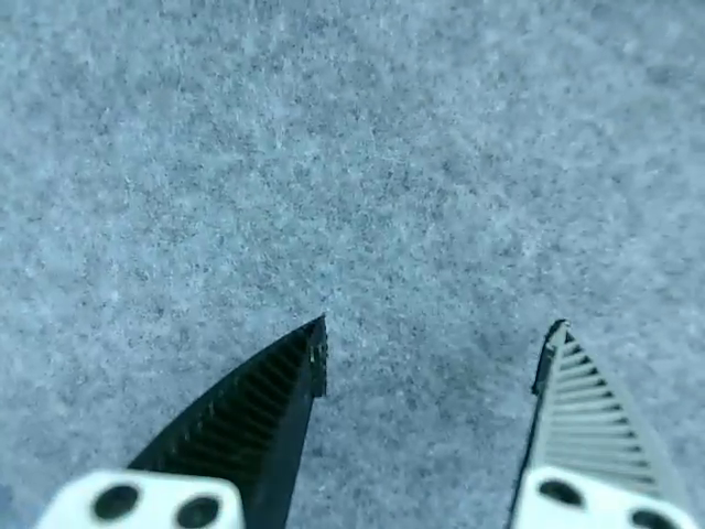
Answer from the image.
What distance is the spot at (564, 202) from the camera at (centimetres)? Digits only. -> 12.7
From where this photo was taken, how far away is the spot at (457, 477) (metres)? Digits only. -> 0.137
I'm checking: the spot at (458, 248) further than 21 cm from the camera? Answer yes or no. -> no
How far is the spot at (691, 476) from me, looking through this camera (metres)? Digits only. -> 0.127
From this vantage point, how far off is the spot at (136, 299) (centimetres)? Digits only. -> 14.9
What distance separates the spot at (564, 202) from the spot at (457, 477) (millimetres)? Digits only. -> 79
